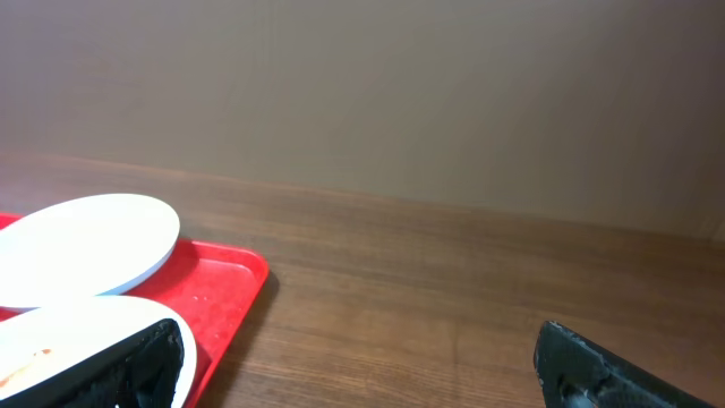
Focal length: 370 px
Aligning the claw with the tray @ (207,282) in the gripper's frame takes 16 centimeters to the left and 16 centimeters down.
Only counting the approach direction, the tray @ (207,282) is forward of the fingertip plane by 24 centimeters.
